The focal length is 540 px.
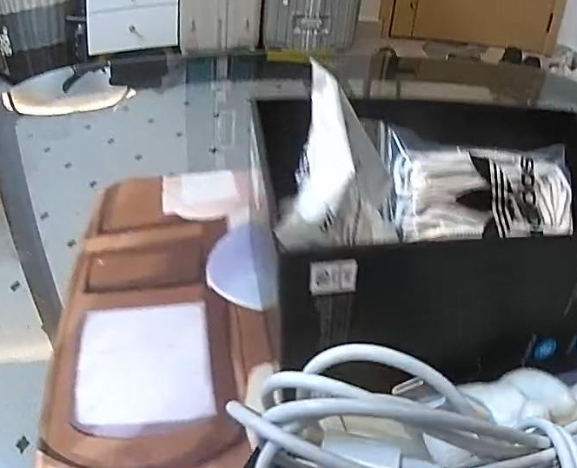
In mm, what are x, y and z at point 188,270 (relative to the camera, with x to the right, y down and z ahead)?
(-49, 16, 256)

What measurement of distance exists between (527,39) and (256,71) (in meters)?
2.408

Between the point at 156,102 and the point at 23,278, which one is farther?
the point at 23,278

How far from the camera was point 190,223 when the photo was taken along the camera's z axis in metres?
0.288

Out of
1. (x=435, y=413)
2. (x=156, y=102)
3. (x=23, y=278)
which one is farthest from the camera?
(x=23, y=278)

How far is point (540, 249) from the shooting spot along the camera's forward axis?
154 mm

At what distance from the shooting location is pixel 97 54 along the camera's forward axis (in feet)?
6.105

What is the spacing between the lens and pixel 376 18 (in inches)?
92.65

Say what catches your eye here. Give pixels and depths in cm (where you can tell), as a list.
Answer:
- cable (443, 452)
- box (495, 296): 16.2 cm

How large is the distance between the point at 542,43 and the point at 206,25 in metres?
1.721

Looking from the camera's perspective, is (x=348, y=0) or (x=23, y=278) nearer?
(x=23, y=278)

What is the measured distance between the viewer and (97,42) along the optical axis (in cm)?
183.6

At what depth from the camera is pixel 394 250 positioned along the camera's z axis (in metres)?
0.147

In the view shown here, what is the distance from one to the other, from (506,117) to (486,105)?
0.014 meters

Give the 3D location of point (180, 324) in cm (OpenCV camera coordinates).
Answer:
(-4.8, 3.7, 22.5)

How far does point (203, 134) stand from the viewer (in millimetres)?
394

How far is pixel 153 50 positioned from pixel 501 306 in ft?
6.490

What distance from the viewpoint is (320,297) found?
15.3 centimetres
